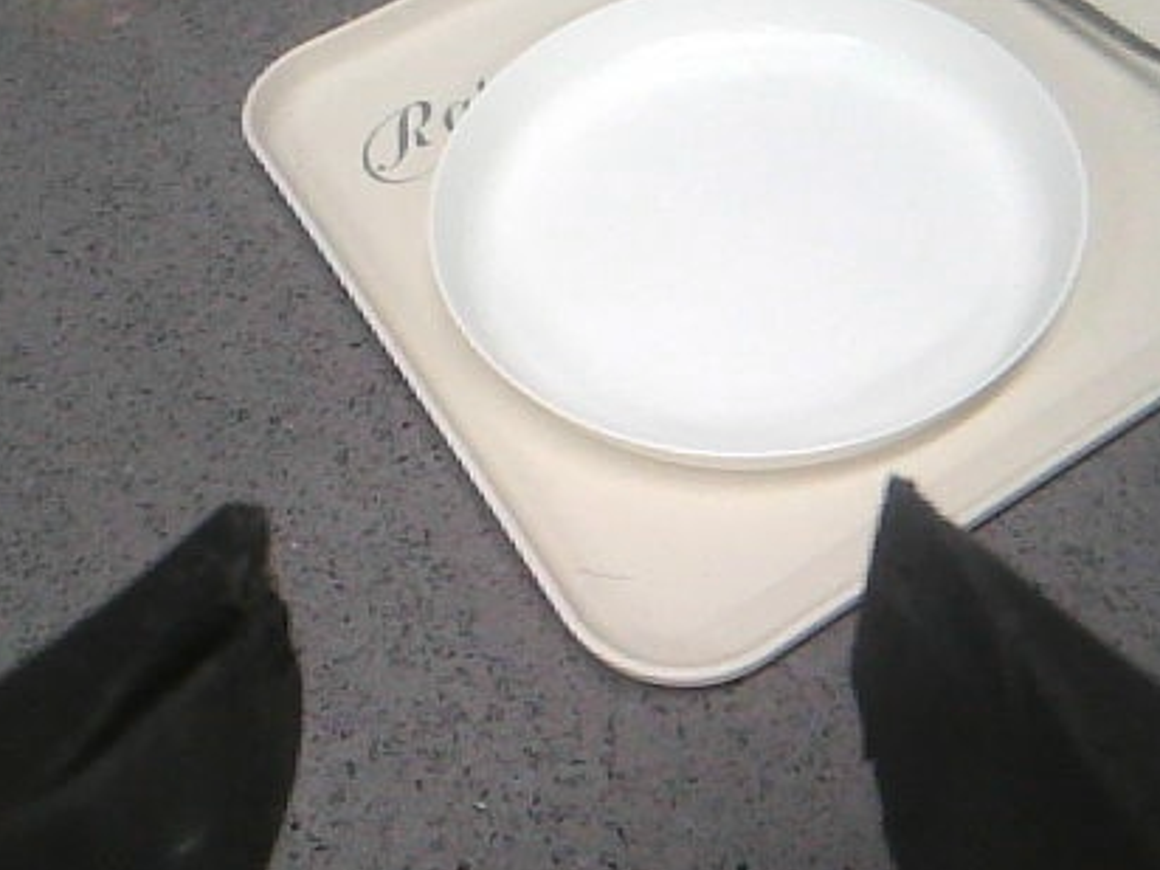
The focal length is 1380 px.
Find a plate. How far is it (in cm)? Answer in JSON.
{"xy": [758, 218], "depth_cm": 40.6}
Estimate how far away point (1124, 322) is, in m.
0.371
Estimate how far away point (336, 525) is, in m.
0.360
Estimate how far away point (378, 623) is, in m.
0.341
